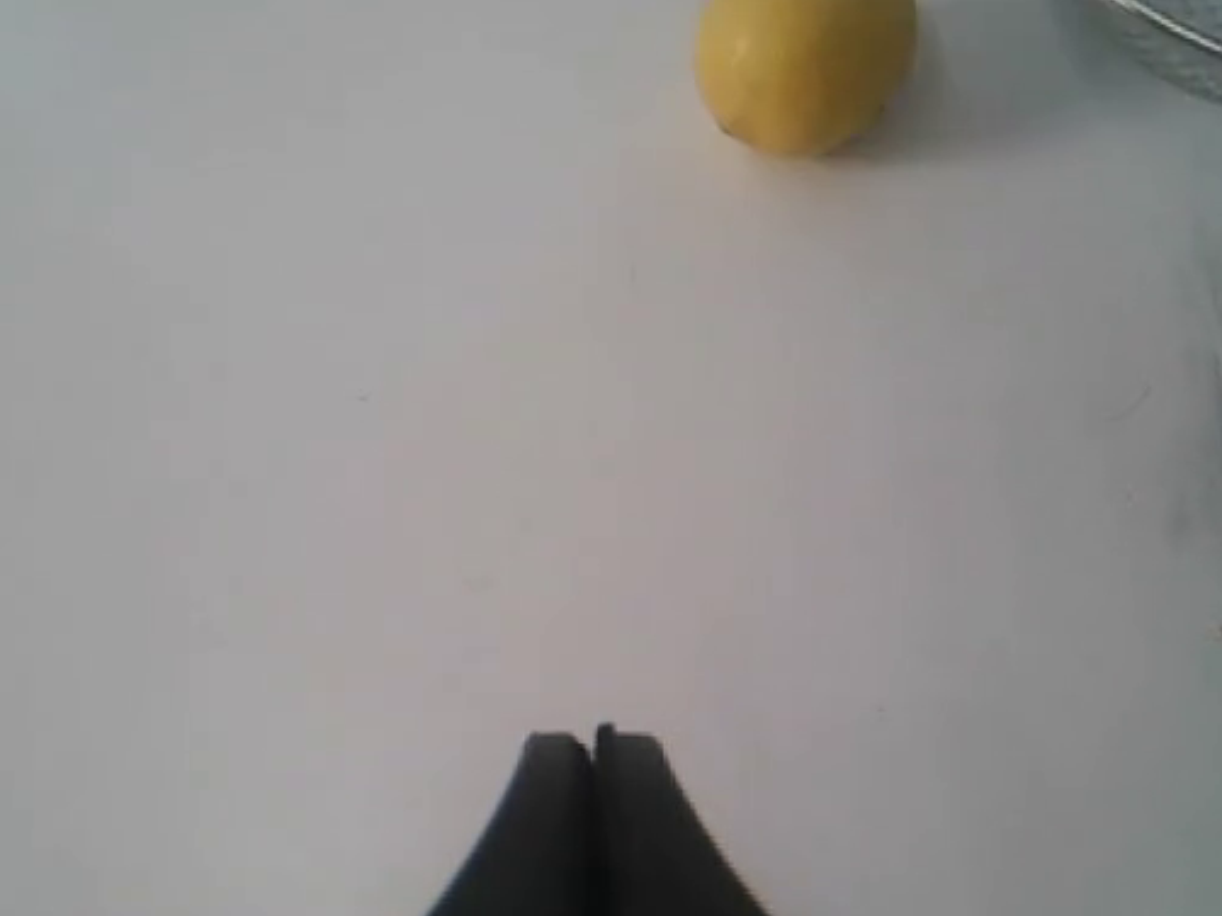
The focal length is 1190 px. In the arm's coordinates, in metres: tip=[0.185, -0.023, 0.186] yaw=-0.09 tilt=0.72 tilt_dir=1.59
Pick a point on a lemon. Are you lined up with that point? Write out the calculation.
Lemon: pixel (807, 59)
Going straight down, the gripper lands at: (649, 899)
Gap right in the picture ≈ 0.045 m
Gap up in the picture ≈ 0.209 m
Picture right, in the arm's axes = (cos(yaw), sin(yaw)) = (cos(-0.09), sin(-0.09)) = (0.996, -0.090)
Picture up, in the arm's axes = (-sin(yaw), cos(yaw)) = (0.090, 0.996)
Move = gap right × picture right + gap up × picture up = 0.045 × (0.996, -0.090) + 0.209 × (0.090, 0.996) = (0.064, 0.204) m
Goal = tip + move = (0.185, -0.023) + (0.064, 0.204) = (0.249, 0.181) m
Length of the move = √(0.064² + 0.204²) = 0.214 m
Lined up (within 0.02 m)? 0.214 ≥ 0.02, so no
